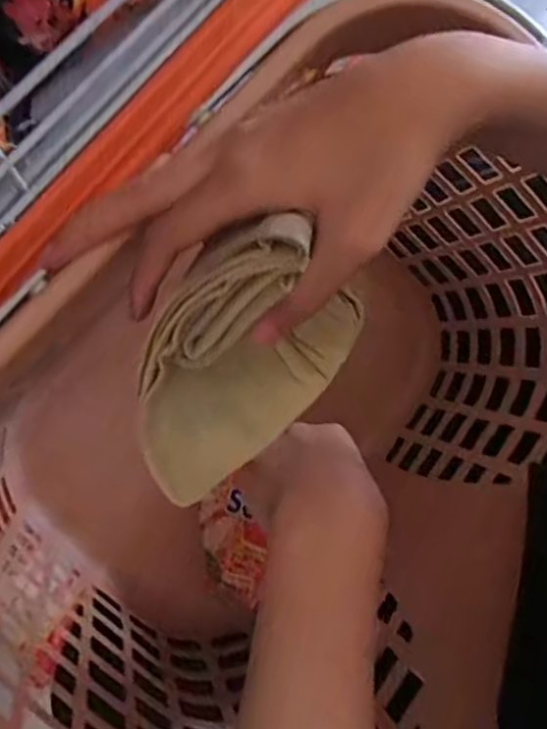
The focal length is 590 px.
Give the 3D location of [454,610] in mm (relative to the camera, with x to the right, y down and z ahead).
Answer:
(100, 133, 364)

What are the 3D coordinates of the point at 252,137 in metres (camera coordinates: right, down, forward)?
(-0.007, -0.082, 0.201)

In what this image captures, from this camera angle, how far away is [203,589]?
504mm

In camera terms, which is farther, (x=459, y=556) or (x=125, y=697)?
(x=459, y=556)

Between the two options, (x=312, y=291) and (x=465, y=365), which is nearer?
(x=312, y=291)

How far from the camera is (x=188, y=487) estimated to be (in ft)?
0.831

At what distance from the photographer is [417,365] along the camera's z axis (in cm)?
54.7

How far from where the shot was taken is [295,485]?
0.978ft

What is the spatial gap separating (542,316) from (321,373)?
0.698 feet

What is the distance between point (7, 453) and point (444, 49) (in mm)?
371

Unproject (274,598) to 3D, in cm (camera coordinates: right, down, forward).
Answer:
(0.0, 9.5, 26.9)

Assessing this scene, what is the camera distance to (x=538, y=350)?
0.423 metres

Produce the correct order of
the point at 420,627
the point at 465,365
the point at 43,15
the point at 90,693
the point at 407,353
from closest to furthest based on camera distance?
the point at 43,15 < the point at 90,693 < the point at 420,627 < the point at 465,365 < the point at 407,353

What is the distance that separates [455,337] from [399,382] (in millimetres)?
72

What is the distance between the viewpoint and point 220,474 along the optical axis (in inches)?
10.26

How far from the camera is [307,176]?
195 millimetres

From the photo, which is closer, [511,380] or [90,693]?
[90,693]

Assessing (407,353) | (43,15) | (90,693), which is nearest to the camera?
(43,15)

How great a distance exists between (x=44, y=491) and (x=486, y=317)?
0.354 metres

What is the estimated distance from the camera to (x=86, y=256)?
223 mm

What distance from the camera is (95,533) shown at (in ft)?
1.524

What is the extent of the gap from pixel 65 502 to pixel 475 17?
0.410 meters

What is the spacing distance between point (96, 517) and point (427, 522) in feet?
0.793
